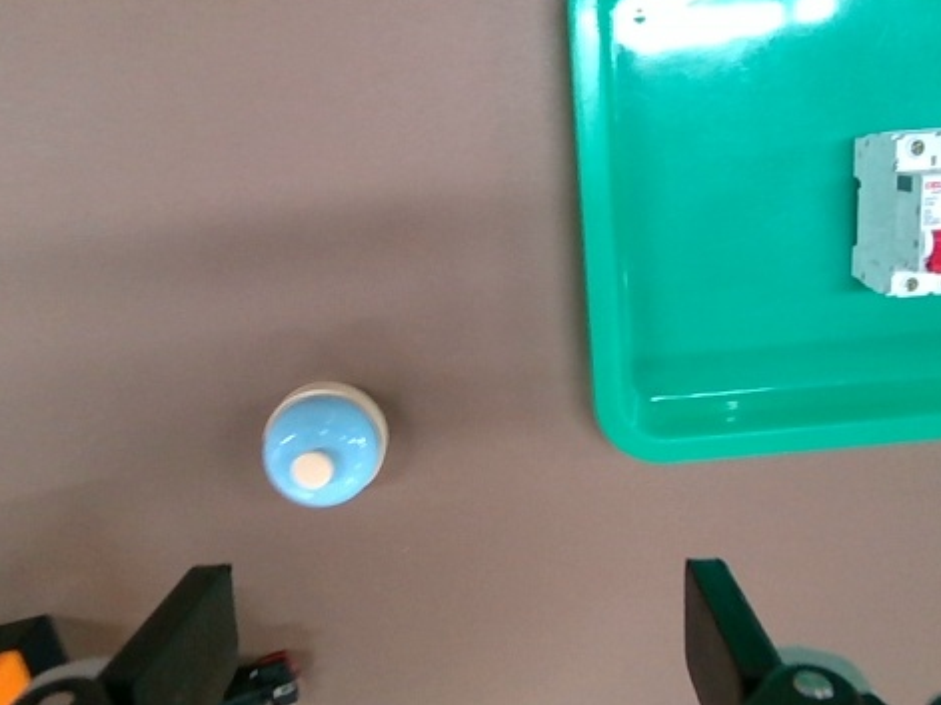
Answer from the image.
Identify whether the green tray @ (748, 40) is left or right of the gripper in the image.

right

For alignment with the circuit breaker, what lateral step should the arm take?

196mm to the right

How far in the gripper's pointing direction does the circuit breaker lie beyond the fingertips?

around 180mm

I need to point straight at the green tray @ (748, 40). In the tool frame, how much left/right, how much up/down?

131mm to the right, 159mm up

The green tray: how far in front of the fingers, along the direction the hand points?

around 237mm

